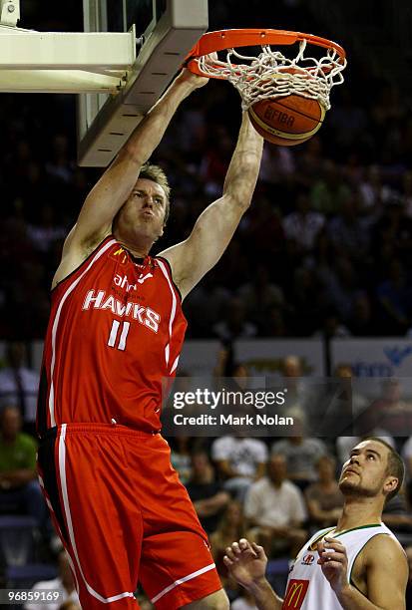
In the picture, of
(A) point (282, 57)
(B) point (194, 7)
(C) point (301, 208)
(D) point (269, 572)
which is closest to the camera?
(B) point (194, 7)

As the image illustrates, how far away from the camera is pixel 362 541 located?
718 centimetres

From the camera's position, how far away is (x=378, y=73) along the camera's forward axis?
63.3 feet

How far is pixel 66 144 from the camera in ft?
60.3

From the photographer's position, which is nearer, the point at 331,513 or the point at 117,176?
the point at 117,176

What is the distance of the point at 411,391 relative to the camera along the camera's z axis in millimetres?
10487

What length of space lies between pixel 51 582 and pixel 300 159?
8.14 metres

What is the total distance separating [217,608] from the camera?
261 inches

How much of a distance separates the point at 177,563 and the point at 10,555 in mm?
6445

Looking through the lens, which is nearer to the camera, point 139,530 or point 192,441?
point 139,530

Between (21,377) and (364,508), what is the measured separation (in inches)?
289

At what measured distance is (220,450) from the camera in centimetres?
1305

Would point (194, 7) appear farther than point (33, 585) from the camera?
No

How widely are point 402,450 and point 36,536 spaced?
2.82 metres

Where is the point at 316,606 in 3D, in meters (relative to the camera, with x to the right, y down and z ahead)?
(0.44, 1.19, 7.23)

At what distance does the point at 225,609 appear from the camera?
6.65 meters

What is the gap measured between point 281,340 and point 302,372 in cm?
50

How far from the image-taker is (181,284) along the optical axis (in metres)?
7.28

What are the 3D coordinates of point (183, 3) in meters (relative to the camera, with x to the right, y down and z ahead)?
(-0.08, -1.00, 6.03)

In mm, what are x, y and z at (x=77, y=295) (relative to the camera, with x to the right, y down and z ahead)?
(-479, -35, 6804)

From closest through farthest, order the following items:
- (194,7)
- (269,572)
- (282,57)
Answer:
(194,7), (282,57), (269,572)

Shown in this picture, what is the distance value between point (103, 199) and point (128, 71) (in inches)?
19.4

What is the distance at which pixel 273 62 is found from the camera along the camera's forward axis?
737cm
